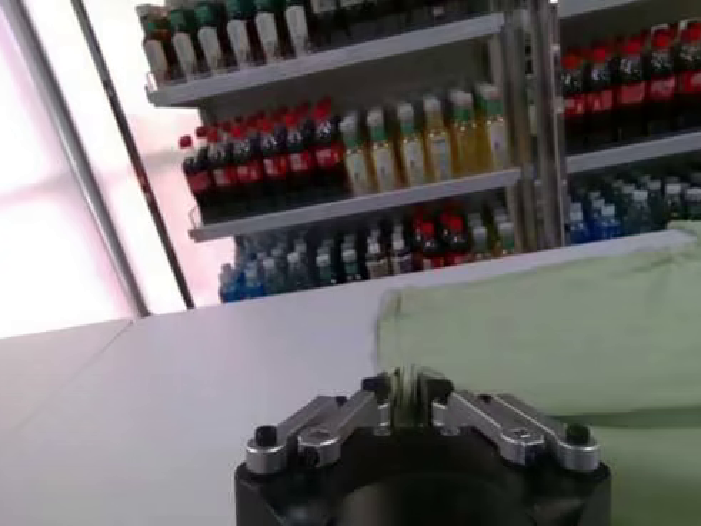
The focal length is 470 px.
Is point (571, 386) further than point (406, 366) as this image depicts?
No

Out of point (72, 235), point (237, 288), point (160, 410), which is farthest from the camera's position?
point (72, 235)

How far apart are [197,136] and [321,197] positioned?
40.8 centimetres

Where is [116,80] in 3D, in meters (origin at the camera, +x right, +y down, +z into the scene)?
(-0.842, -0.655, 1.747)

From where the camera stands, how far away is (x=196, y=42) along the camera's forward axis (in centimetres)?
118.6

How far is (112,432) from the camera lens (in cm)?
39.4

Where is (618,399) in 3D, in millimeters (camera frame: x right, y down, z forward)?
(172, 87, 290)

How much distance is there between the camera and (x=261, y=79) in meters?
1.170

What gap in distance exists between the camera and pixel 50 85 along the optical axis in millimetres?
1832

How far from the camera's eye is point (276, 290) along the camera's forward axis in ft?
4.436

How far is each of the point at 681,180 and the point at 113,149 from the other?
6.522ft

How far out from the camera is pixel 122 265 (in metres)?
2.070

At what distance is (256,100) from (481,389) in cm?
136.2

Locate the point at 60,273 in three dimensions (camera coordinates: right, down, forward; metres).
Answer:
(-1.280, 0.048, 2.145)

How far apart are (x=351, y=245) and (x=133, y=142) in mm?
611

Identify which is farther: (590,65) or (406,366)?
(590,65)

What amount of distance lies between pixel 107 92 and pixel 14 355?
742 millimetres

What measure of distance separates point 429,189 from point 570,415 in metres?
0.950

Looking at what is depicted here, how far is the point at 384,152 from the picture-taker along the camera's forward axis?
119.7cm

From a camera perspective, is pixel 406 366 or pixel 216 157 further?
pixel 216 157

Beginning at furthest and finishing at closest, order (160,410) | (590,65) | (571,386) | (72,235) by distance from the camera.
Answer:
(72,235)
(590,65)
(160,410)
(571,386)

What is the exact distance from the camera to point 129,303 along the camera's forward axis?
2.138 m

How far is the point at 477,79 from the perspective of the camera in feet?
4.549
